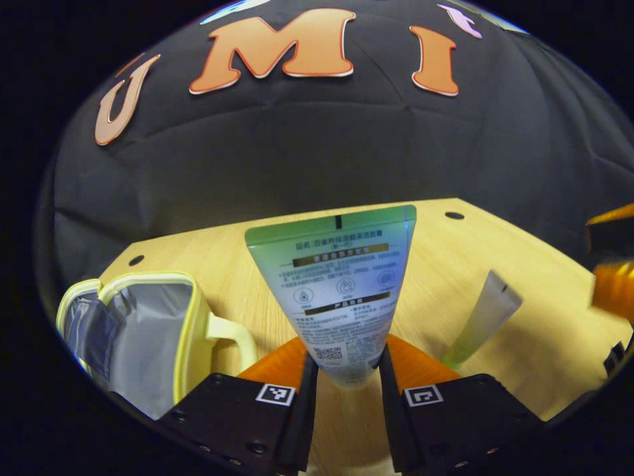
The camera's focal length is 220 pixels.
1. Range to the large green-and-white skin care tube at (337,291)?
A) 71 millimetres
B) 40 millimetres
A
2. please estimate depth for point (466,309)
A) 99 millimetres
B) 194 millimetres
B
3. Measure the straight-line distance from the large green-and-white skin care tube at (337,291) to point (267,122).
A) 270 millimetres
B) 476 millimetres
B
4. Distance of point (218,365) from the lens?
A) 85 millimetres
B) 174 millimetres
B
